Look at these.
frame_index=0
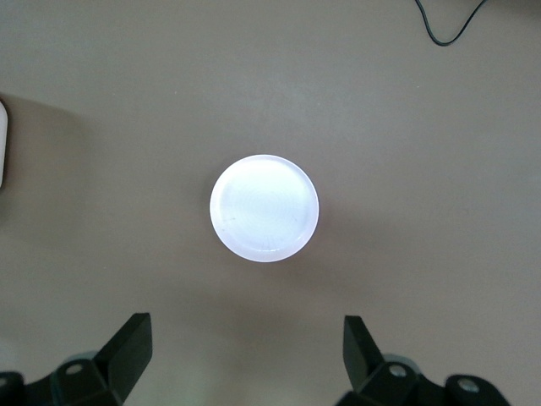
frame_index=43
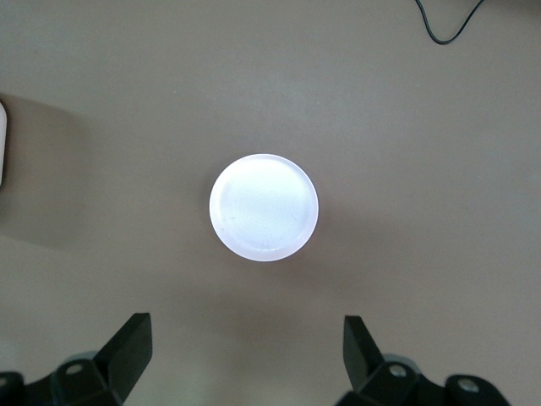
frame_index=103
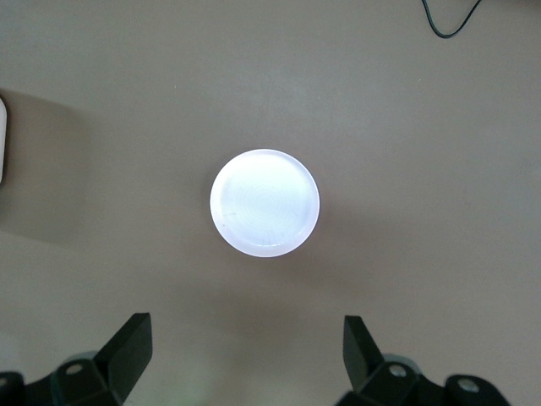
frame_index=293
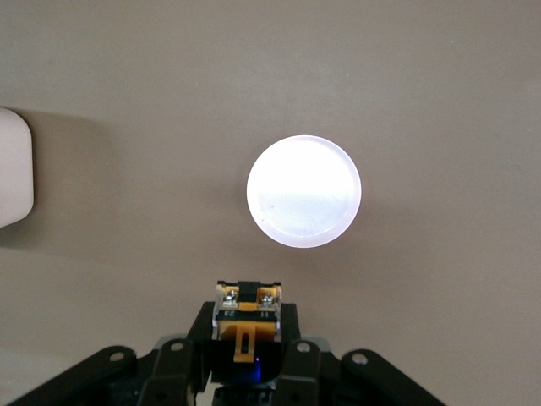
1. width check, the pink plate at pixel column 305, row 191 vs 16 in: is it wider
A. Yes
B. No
B. No
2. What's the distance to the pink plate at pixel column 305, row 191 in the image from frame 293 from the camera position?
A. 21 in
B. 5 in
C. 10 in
A. 21 in
